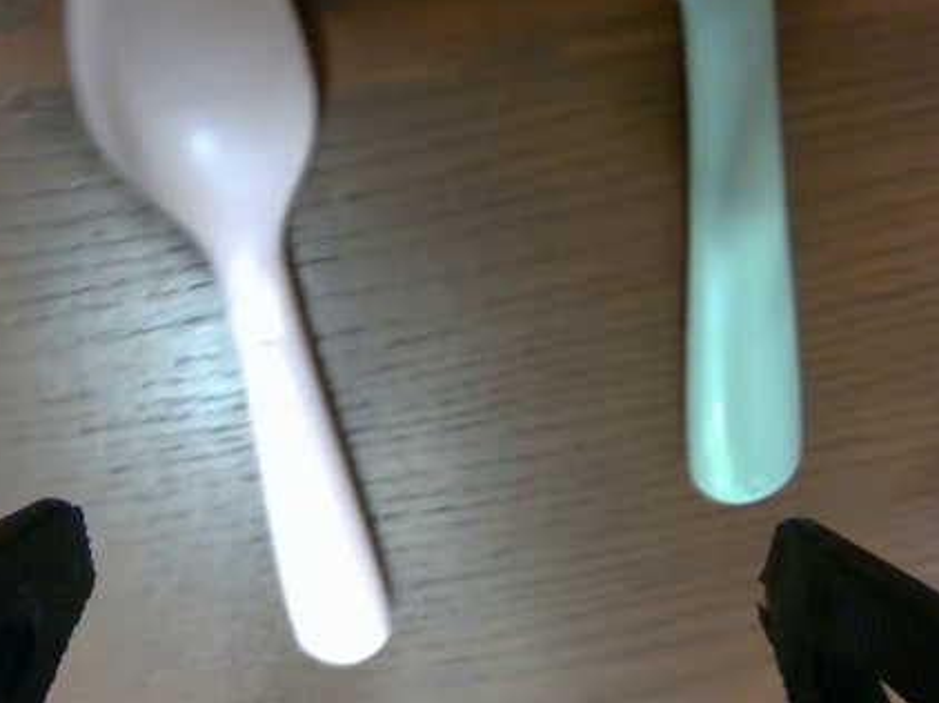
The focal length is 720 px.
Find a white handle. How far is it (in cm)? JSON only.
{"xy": [330, 579], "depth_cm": 15.7}
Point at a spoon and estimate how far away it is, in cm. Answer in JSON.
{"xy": [192, 74], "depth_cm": 10.9}
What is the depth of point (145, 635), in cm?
16.3
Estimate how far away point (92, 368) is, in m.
0.131
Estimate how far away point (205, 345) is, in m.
0.131
